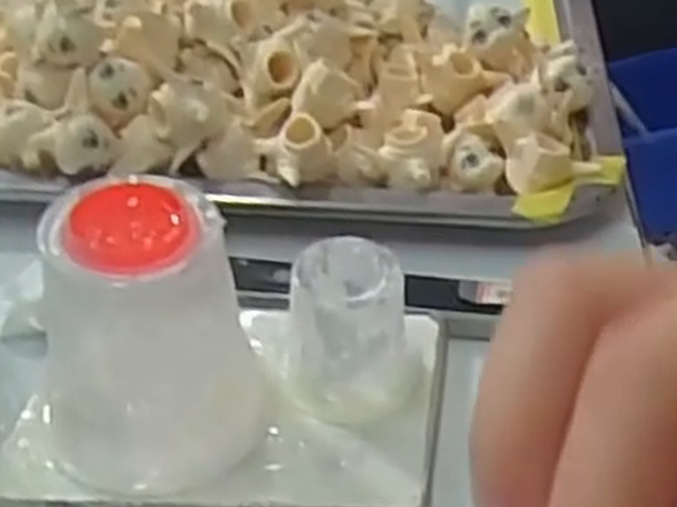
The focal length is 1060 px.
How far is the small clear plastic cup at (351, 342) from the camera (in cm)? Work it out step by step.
Edge pixels: (351, 236), (351, 424)
True size ≈ 4.9 cm
Size in pixels = 424 - 236 = 188 px
Depth = focal length * true size / size in pixels = 1060 * 4.9 / 188 = 27.6 cm
